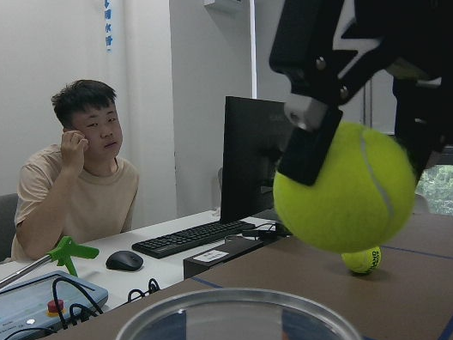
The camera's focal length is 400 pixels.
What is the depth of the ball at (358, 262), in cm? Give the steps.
Real span ≈ 6.3 cm
Opposite edges: (346, 265), (381, 258)
Apparent span = √((381 − 346)² + (265 − 258)²) = 36 px
Depth = focal length × real span ÷ apparent span = 400 × 6.3 ÷ 36 = 70.0 cm
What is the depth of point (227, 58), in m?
2.66
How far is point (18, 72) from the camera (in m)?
2.31
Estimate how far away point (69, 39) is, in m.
2.51
